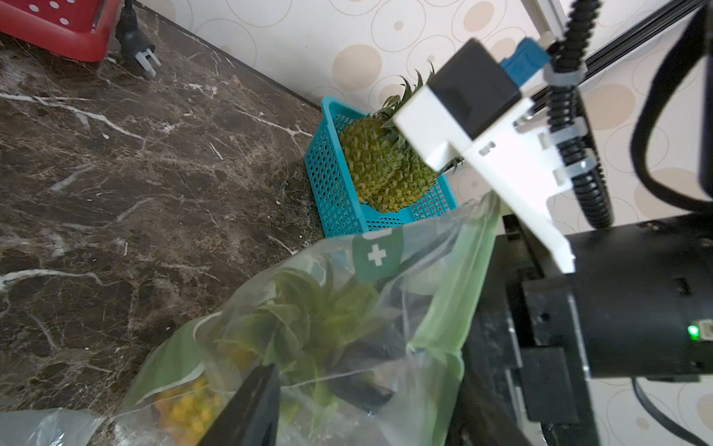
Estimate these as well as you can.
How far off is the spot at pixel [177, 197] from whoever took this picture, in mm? 364 mm.
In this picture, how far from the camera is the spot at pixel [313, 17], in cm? 54 cm.
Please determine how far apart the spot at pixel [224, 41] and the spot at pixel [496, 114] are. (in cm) 57 cm.
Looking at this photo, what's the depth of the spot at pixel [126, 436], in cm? 26 cm.
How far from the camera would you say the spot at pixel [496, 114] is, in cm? 12 cm.
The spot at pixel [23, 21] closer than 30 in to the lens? Yes.
